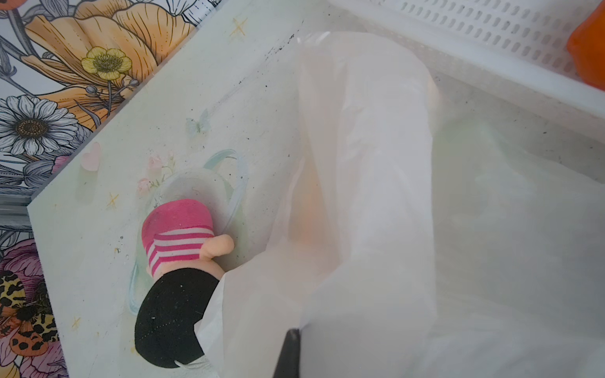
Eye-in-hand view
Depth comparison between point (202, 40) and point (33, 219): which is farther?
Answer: Point (33, 219).
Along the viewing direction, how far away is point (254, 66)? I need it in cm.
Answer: About 37.5 cm.
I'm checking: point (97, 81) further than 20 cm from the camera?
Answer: Yes.
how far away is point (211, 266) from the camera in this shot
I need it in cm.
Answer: About 31.4 cm.
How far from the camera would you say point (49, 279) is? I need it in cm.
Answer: About 46.4 cm.
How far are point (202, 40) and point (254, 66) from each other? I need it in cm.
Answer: About 11.0 cm.
